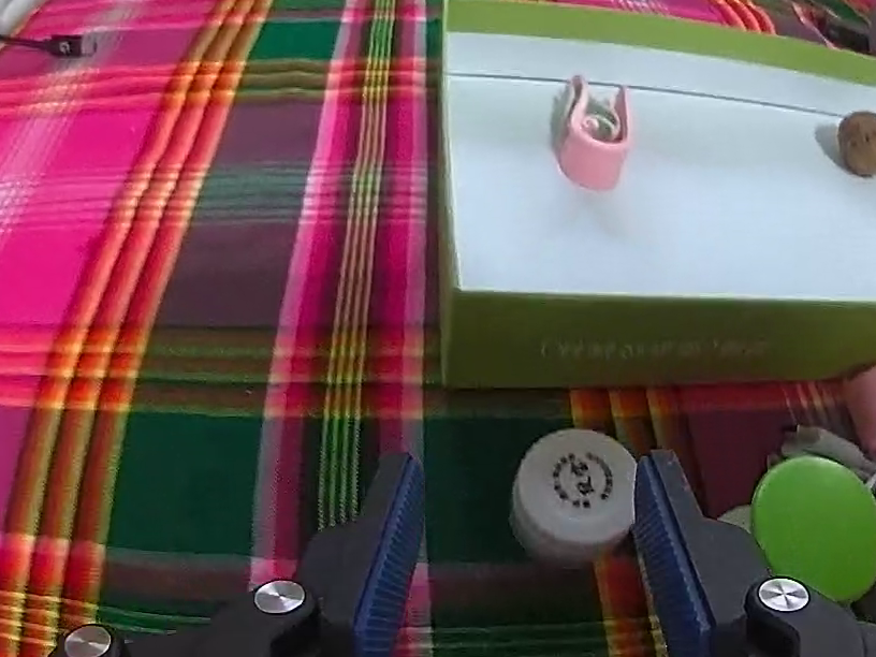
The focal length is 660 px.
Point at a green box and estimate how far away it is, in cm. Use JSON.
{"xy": [743, 339], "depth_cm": 15.6}
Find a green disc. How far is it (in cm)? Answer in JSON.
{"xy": [816, 528], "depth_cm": 11.7}
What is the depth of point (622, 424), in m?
0.162
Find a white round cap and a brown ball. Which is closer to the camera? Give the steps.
White round cap: pixel (568, 502), depth ≈ 12.8 cm
Brown ball: pixel (867, 142), depth ≈ 23.5 cm
Depths: 12.8 < 23.5
Closer: white round cap
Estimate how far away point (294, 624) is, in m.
0.072
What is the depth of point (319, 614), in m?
0.075
